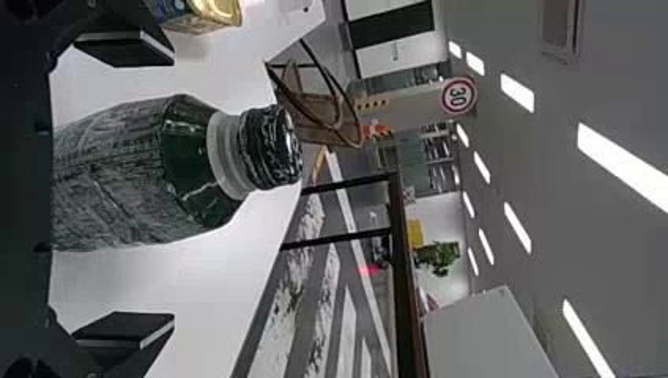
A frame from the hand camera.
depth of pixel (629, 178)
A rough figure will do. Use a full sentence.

The camera is separated from pixel (629, 178) by 2.7 m.

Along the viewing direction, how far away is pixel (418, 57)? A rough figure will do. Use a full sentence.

The camera's distance to pixel (418, 57) comes out to 9.1 m.

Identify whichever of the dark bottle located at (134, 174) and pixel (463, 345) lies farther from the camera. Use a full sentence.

In terms of distance to the camera, between the dark bottle located at (134, 174) and pixel (463, 345) the larger belongs to pixel (463, 345).

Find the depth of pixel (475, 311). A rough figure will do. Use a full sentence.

The depth of pixel (475, 311) is 0.9 m.

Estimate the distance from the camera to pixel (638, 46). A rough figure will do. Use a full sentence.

In this image, the depth of pixel (638, 46) is roughly 2.4 m.

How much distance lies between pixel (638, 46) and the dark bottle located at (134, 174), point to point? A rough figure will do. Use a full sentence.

Pixel (638, 46) and the dark bottle located at (134, 174) sit about 3.3 m from each other.

